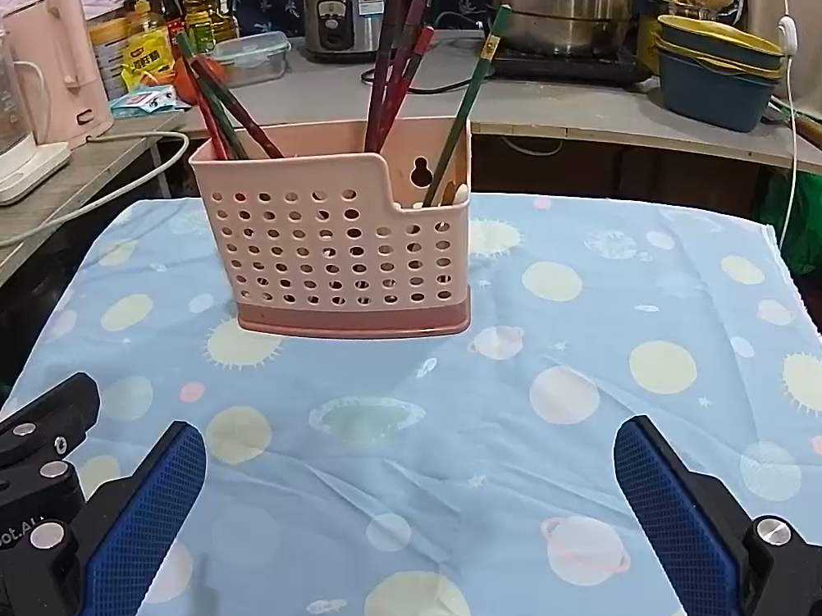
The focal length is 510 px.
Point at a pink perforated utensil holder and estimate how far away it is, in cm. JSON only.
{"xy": [339, 248], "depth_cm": 33.4}
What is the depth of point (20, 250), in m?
0.410
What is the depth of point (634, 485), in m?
0.094
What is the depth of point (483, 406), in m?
0.320
